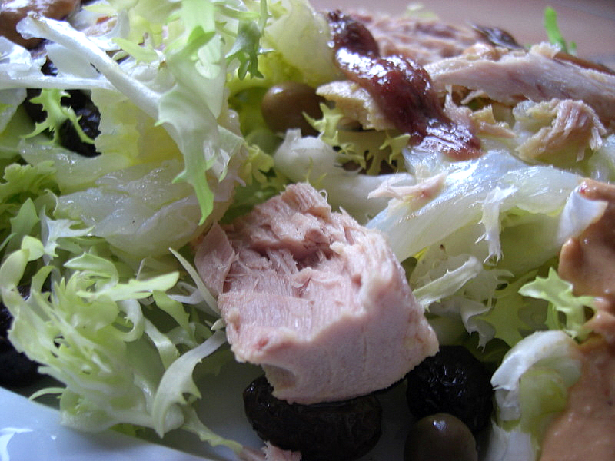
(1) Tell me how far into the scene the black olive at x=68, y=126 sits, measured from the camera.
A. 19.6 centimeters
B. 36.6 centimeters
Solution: A. 19.6 centimeters
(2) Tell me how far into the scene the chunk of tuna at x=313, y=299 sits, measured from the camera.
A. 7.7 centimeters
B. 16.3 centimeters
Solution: B. 16.3 centimeters
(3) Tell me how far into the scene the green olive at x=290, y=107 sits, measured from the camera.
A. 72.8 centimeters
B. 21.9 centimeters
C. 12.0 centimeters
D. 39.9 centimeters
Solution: B. 21.9 centimeters
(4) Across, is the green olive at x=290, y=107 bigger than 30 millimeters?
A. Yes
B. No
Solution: B. No
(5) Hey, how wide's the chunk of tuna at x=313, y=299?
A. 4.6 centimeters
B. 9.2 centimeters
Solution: A. 4.6 centimeters
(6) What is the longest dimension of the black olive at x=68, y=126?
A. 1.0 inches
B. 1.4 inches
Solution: A. 1.0 inches
